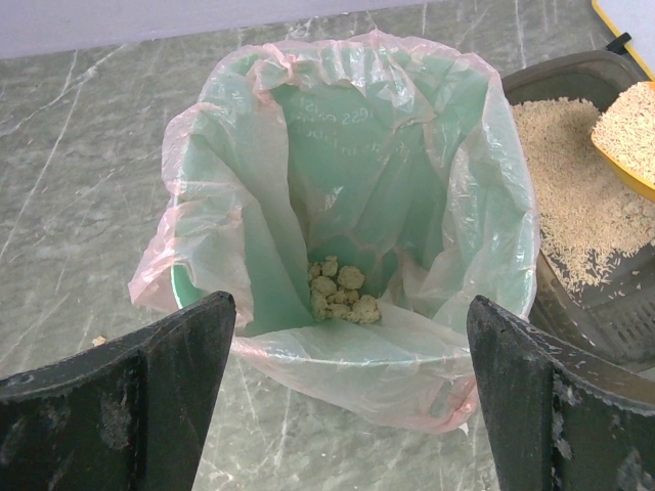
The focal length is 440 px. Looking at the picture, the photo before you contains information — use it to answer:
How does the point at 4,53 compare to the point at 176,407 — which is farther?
the point at 4,53

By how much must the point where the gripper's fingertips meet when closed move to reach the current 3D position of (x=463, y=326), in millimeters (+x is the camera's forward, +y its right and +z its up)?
(128, 80, -34)

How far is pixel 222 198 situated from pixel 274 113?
78 mm

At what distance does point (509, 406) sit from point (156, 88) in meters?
0.637

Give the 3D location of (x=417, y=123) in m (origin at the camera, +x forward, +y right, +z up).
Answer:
(0.328, 0.068, 0.092)

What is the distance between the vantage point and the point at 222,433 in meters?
0.460

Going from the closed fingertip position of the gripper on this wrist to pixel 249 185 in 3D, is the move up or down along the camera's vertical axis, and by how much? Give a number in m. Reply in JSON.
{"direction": "up", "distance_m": 0.061}

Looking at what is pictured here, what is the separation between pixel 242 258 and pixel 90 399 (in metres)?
0.221

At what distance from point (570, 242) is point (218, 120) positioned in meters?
0.434

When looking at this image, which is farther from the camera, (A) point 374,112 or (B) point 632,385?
(A) point 374,112

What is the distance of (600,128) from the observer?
0.365 m

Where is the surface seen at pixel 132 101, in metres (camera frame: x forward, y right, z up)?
(0.613, -0.259, 0.192)

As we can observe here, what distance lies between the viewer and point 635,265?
19.83 inches

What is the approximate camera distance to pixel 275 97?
0.314 metres

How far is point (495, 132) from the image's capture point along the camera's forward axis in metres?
0.274

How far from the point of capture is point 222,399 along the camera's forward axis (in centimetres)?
47.2

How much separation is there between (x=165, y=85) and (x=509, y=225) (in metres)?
0.530

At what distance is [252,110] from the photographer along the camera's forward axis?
30.1 cm

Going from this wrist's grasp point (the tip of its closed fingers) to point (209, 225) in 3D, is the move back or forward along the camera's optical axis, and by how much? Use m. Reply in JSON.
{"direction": "forward", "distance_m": 0.123}

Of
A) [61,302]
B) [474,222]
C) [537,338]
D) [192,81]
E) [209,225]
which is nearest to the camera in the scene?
[537,338]

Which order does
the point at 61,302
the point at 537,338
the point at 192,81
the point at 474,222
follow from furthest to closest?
1. the point at 192,81
2. the point at 61,302
3. the point at 474,222
4. the point at 537,338

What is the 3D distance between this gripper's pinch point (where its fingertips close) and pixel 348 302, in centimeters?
34.6

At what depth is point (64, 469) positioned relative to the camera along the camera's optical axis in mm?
70

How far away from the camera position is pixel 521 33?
642 mm

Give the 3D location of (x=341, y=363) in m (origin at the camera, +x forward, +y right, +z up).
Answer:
(0.229, 0.008, -0.061)

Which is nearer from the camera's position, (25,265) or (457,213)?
(457,213)

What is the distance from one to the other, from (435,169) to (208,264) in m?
0.192
